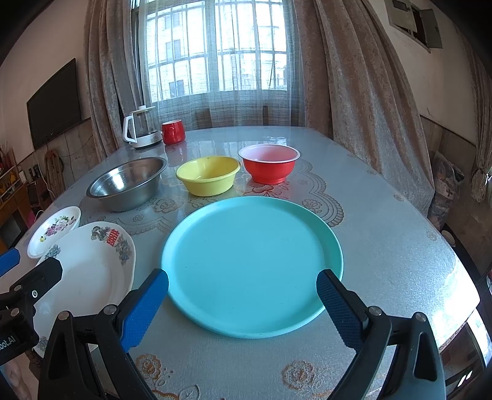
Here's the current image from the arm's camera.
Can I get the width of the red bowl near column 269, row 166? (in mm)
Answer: 93
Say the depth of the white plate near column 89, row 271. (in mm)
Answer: 178
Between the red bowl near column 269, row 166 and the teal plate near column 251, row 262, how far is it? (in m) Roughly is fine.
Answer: 0.17
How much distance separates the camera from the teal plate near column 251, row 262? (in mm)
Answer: 204
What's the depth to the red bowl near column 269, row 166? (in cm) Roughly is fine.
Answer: 31
